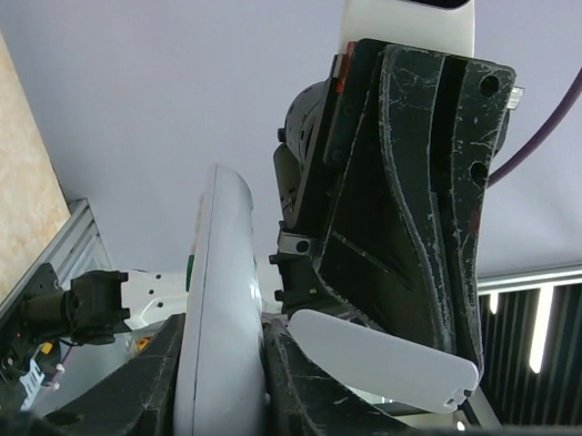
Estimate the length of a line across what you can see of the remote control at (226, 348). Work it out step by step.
Real size: about 1.8 cm
Edges: (181, 348), (260, 349)
Apparent size = sqrt((260 - 181)^2 + (349 - 348)^2) = 79 px
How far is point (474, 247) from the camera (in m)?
0.17
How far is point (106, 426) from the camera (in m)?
0.07
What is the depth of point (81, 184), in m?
0.87
